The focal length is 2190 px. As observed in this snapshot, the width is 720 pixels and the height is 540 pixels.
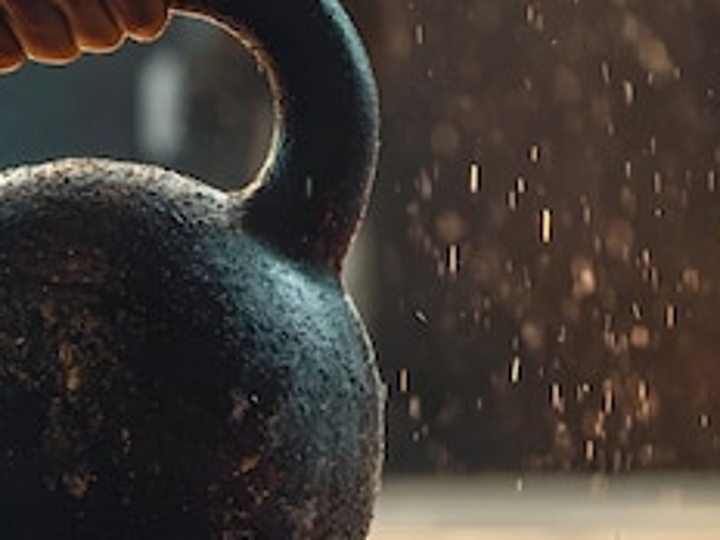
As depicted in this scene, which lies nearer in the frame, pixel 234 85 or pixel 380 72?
pixel 234 85

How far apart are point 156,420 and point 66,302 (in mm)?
123

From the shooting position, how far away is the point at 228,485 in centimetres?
173

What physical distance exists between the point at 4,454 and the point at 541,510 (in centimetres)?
496

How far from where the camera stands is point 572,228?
36.3 ft

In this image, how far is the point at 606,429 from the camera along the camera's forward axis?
1105cm

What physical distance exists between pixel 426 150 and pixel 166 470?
937cm

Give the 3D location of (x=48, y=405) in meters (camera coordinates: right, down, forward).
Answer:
(-0.25, 0.11, 1.72)

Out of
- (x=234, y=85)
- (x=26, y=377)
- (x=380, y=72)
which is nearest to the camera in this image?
(x=26, y=377)

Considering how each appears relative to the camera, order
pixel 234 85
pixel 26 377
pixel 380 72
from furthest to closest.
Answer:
pixel 380 72 > pixel 234 85 > pixel 26 377

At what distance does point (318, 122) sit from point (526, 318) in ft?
29.3

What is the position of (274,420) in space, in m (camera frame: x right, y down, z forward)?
(-0.07, 0.12, 1.76)

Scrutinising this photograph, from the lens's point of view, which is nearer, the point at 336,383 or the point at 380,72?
the point at 336,383

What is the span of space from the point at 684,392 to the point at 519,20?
6.68 ft

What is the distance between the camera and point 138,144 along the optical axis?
35.3ft

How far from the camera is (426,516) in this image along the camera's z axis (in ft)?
20.4

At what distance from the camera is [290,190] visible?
76.3 inches

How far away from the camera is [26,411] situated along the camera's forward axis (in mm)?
1717

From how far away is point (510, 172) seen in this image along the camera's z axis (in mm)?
11043

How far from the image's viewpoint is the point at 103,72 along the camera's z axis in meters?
10.9

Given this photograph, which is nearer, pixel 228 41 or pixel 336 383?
pixel 336 383

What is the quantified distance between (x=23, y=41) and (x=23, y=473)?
0.39 m

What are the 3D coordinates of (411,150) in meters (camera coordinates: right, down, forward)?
(0.25, -0.59, 11.03)
